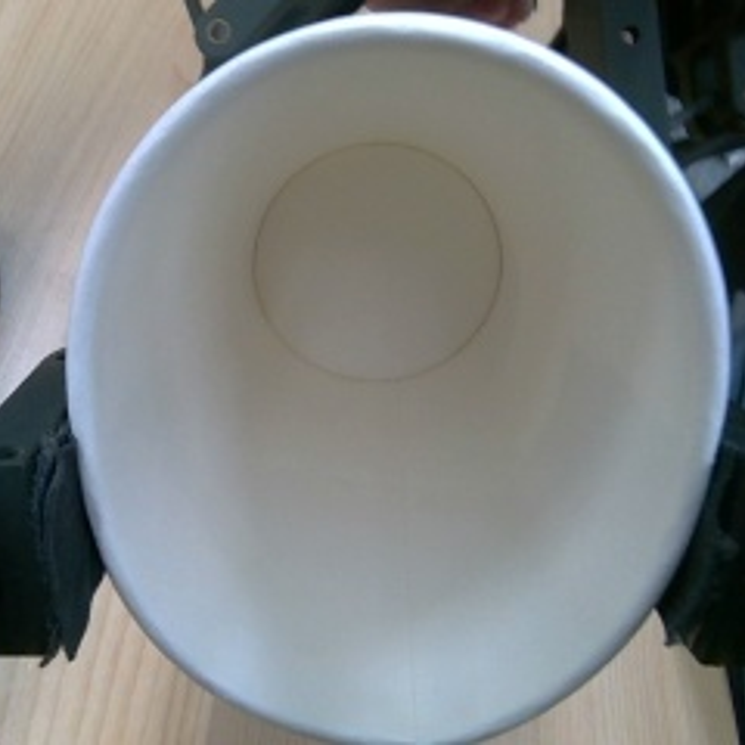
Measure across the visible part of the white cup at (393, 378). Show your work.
Physical span ≈ 6.9 cm
Endpoints: (69, 378), (724, 378)
Span in the image = 724 - 69 = 655 px
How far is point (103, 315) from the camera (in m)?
0.074
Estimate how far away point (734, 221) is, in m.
0.430
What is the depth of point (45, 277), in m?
0.242
